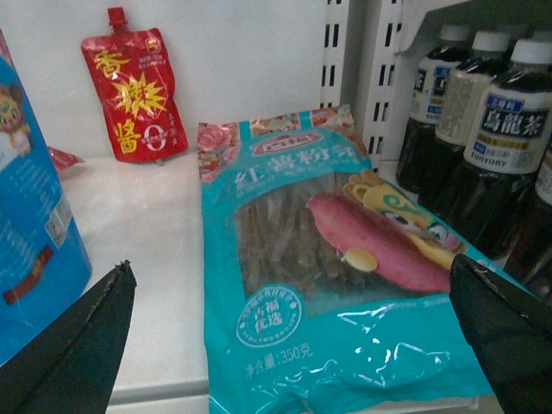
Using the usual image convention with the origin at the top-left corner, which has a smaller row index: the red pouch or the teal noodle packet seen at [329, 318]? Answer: The red pouch
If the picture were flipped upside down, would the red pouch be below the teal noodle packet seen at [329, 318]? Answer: Yes
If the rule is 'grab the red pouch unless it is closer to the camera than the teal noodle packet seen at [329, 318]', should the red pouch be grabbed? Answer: Yes
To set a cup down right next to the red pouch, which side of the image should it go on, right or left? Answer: Left
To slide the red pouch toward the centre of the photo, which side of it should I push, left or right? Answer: Left
